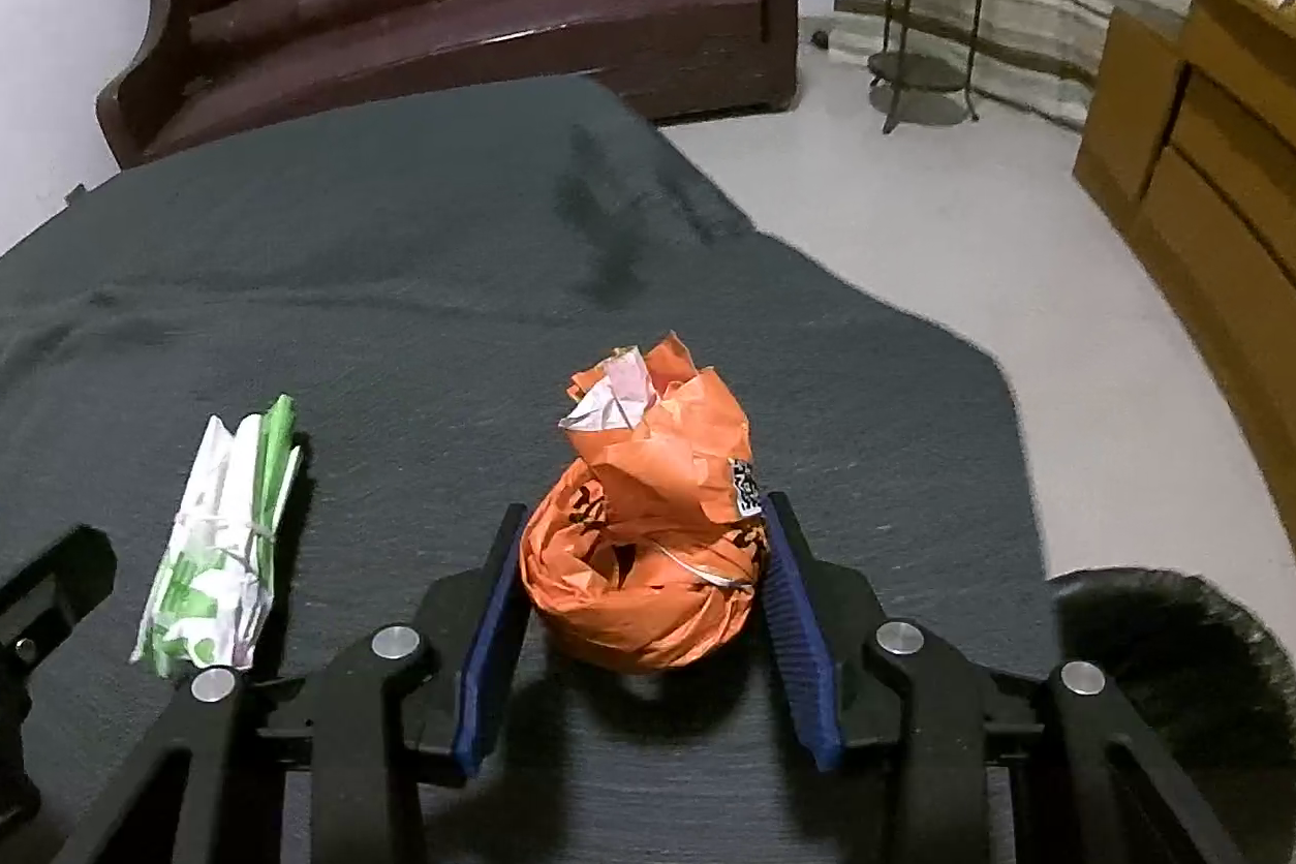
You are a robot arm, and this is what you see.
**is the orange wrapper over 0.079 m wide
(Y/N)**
N

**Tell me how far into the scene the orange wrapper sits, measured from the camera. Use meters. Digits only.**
0.098

